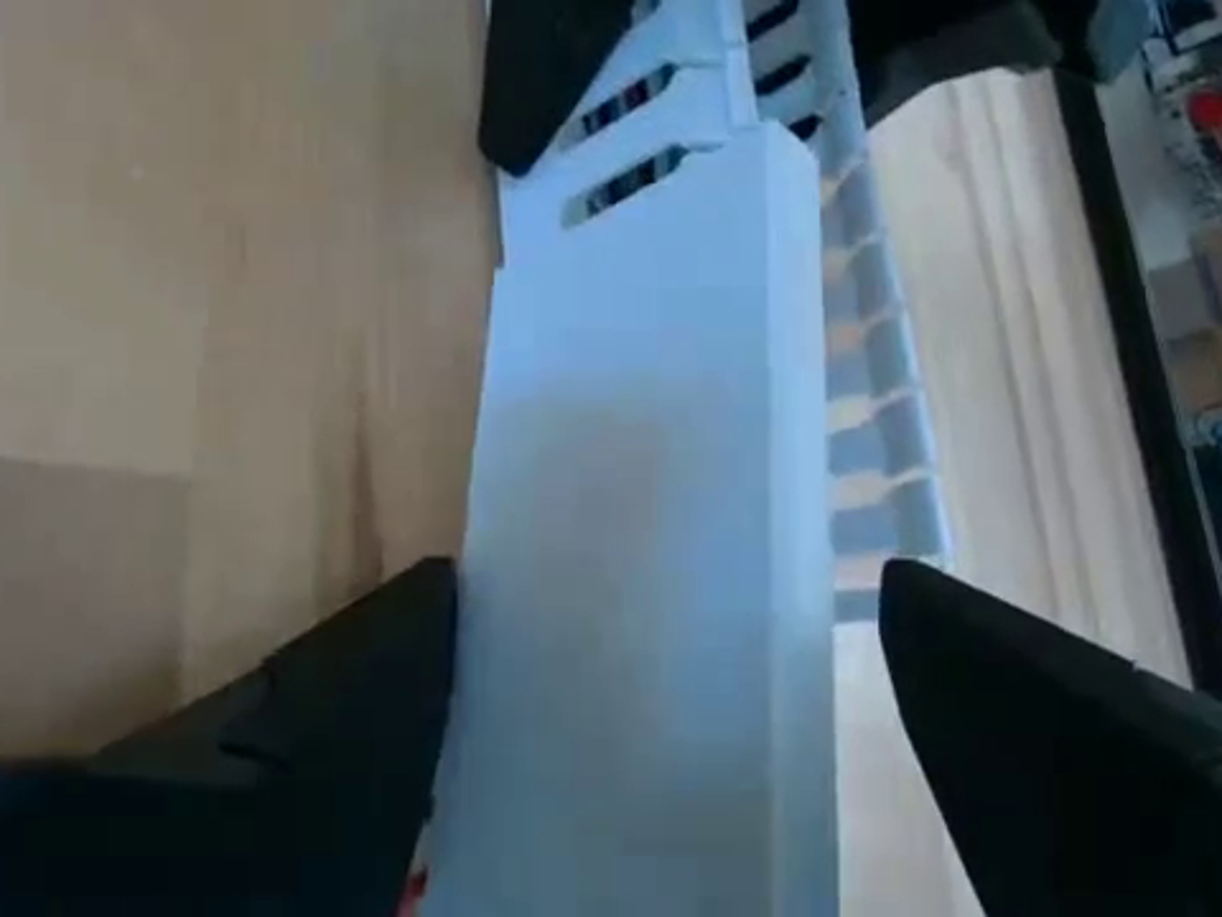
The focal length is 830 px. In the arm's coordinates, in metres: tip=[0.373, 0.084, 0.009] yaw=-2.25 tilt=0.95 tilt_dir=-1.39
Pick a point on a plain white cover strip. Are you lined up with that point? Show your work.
Plain white cover strip: at (655, 485)
Going straight down, the gripper lands at: (693, 597)
Offset right in the image ≈ -0.014 m
Offset up in the image ≈ 0.011 m
Image right, in the arm's axes = (cos(yaw), sin(yaw)) = (cos(-2.25), sin(-2.25)) = (-0.628, -0.778)
Image up, in the arm's axes = (-sin(yaw), cos(yaw)) = (0.778, -0.628)
Move = offset right · image right + offset up · image up = -0.014 · (-0.628, -0.778) + 0.011 · (0.778, -0.628) = (0.017, 0.004) m
Target = tip + move = (0.373, 0.084) + (0.017, 0.004) = (0.390, 0.088) m
Distance to move = √(0.017² + 0.004²) = 0.017 m
Lined up (within 0.02 m)? 0.017 < 0.02, so yes
